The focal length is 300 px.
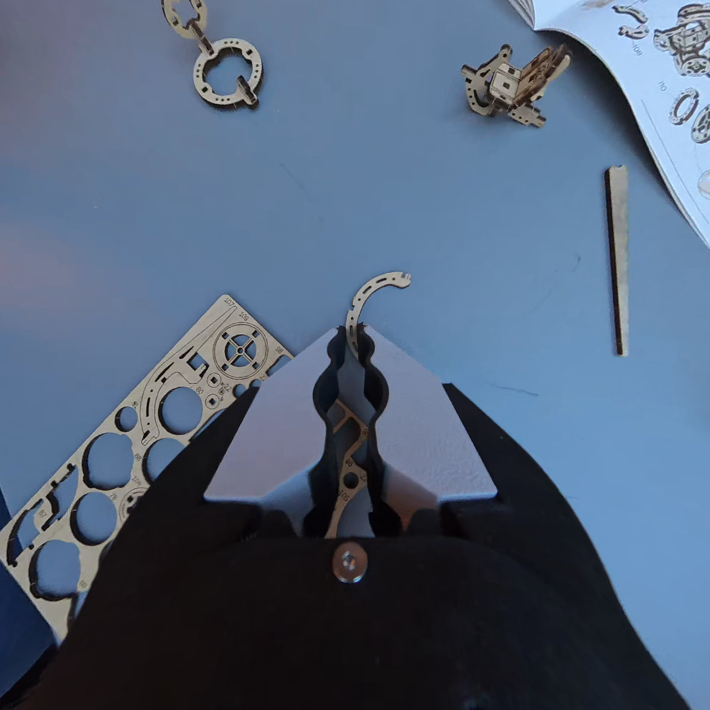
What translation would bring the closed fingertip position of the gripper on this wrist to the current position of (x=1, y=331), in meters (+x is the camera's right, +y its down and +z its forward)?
(-0.200, 0.000, 0.017)

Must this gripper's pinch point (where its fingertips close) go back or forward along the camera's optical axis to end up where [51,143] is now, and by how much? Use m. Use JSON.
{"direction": "forward", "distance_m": 0.025}

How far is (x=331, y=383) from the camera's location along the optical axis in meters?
0.105

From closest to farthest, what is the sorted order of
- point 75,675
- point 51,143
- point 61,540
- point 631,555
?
1. point 75,675
2. point 631,555
3. point 61,540
4. point 51,143

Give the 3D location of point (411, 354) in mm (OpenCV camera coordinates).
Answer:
(29, 0, 152)

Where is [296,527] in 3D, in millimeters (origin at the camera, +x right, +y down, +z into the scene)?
(-15, 44, 76)

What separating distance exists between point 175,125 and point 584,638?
25.7 cm

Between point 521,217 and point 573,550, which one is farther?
point 521,217

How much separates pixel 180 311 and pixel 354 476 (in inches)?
5.04

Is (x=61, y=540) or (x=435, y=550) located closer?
(x=435, y=550)

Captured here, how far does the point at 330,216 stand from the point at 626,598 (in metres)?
0.230

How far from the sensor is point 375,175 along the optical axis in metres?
0.162

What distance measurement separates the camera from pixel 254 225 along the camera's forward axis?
16.4cm

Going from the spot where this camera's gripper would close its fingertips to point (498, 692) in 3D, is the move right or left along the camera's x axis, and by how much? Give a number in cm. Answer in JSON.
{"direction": "right", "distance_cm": 2.0}

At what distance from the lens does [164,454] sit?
6.17 inches

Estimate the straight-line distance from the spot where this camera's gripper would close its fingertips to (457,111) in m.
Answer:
0.132

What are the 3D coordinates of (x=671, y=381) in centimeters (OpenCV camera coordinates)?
(14.9, 1.2, 14.0)

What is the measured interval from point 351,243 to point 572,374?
0.129 meters

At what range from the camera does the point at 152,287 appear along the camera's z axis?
16.5 cm

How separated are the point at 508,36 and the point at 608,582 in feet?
0.803

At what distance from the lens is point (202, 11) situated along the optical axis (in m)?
0.160

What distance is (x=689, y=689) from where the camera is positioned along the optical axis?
0.128 m

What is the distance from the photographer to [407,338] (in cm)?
15.3

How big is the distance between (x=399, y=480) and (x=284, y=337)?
0.108 metres

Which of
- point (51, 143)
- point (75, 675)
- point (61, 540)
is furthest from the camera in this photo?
point (51, 143)

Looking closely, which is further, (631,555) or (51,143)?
(51,143)

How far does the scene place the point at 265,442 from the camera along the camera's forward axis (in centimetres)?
7.6
